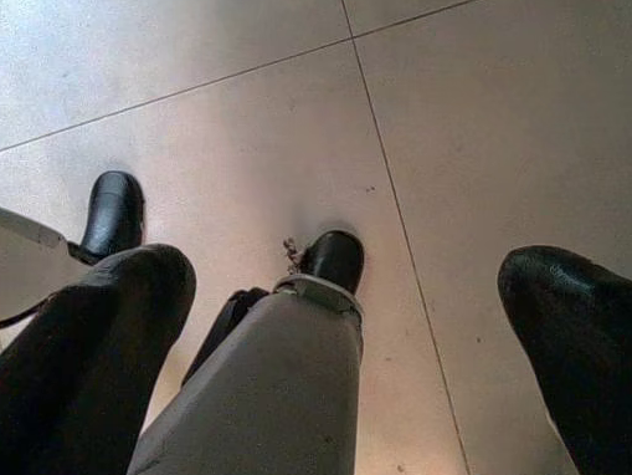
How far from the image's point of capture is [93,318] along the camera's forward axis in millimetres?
70

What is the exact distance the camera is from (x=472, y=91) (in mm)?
595

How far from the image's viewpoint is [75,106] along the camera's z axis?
2.128 feet

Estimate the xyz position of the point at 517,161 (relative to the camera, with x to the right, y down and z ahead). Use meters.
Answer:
(0.242, -0.092, 0.602)

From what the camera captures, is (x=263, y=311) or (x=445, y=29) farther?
(x=445, y=29)

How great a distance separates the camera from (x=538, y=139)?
1.960 feet

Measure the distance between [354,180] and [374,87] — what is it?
116 millimetres

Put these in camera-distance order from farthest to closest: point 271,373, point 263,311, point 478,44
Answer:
point 478,44 > point 263,311 > point 271,373

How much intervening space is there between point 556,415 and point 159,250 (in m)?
0.08

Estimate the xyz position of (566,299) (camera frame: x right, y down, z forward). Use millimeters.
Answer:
(40, 10, 80)

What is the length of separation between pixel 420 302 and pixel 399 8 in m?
0.36

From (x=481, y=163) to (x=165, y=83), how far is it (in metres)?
0.41

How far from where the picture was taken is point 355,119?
611mm

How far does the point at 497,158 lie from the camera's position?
1.979 feet

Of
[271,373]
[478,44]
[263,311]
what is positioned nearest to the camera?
[271,373]

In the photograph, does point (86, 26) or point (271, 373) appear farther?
point (86, 26)

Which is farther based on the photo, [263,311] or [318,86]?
[318,86]

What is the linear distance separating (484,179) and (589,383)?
1.847ft

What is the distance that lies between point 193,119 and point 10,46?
0.27 metres

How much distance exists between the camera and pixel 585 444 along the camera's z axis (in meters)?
0.08

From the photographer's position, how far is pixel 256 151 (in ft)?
2.06

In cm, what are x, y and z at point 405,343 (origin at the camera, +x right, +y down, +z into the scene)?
(11.2, 13.3, 64.3)

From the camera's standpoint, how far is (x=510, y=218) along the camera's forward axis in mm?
613
